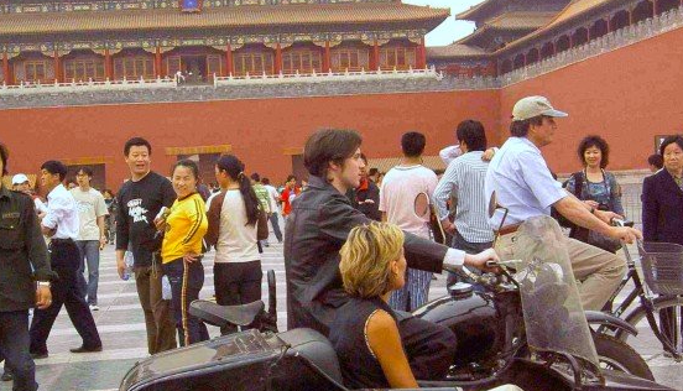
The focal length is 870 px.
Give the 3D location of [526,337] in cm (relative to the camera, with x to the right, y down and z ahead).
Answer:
(60, 46, 287)

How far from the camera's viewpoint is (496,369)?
9.66 ft

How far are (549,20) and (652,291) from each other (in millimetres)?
28994

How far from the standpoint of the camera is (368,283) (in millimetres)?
2584

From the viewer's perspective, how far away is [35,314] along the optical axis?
5828 mm

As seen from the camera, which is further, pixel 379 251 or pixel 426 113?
pixel 426 113

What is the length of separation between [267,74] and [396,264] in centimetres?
2980

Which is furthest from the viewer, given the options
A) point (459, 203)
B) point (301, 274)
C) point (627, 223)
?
point (459, 203)

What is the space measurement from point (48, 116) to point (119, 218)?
26.4 m

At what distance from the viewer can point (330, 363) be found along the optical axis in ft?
8.11

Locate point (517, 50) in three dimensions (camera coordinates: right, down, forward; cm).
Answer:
(635, -524, 3187)

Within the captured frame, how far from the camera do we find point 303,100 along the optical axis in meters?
31.1

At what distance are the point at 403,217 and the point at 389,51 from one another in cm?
2855

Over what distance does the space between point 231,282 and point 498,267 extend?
2510 millimetres

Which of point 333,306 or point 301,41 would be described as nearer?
point 333,306

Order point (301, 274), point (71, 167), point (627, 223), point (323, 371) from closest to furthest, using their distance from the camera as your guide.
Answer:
point (323, 371) < point (301, 274) < point (627, 223) < point (71, 167)

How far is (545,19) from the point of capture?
33.3 meters

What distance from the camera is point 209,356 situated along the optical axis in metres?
2.48

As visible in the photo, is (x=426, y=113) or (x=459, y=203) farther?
(x=426, y=113)

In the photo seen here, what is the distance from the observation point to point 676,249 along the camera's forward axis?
3.80 meters

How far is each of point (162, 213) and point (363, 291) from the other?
9.16ft

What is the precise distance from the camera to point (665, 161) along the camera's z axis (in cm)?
507

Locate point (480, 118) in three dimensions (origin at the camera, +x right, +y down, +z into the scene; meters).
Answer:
(5.09, -2.83, 32.22)
